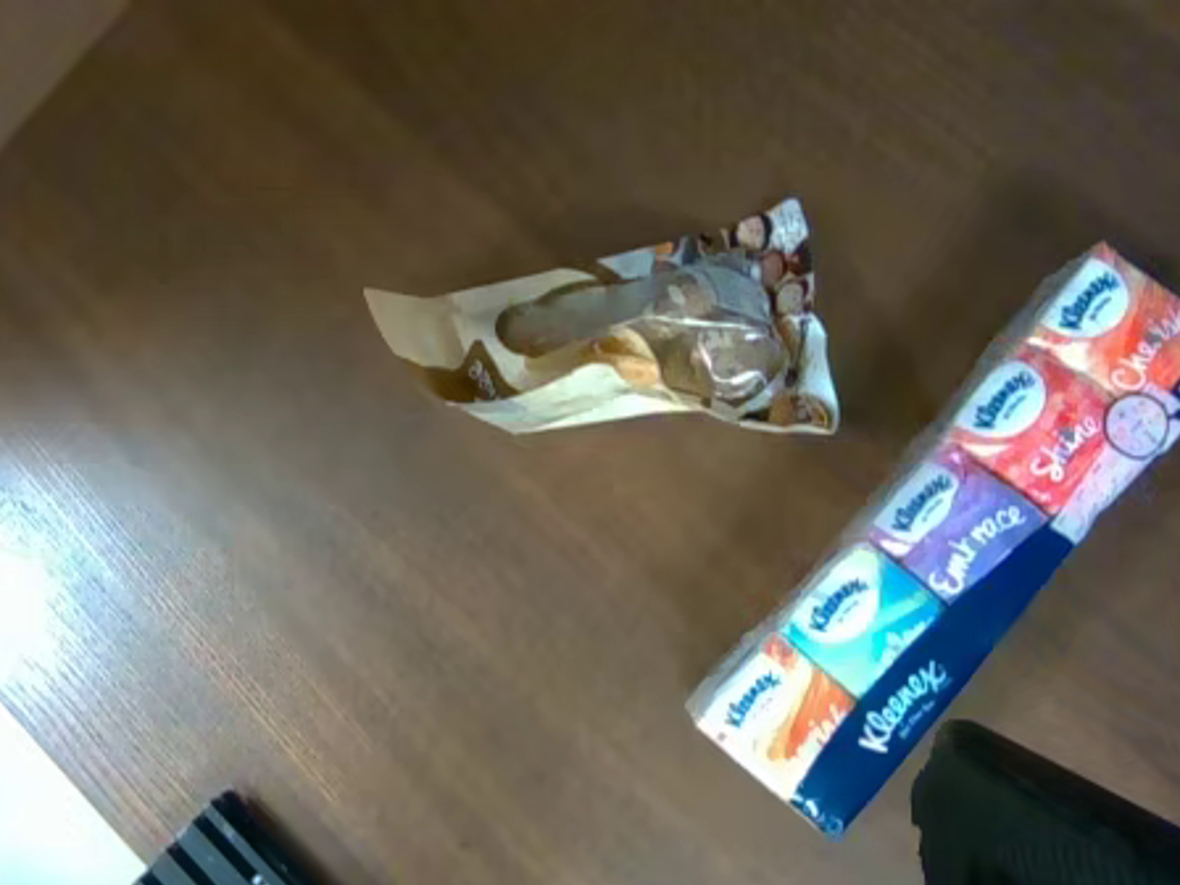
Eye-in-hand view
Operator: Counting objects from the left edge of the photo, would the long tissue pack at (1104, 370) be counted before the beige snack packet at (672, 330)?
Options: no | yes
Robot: no
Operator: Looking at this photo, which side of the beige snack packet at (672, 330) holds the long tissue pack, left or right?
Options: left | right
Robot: right
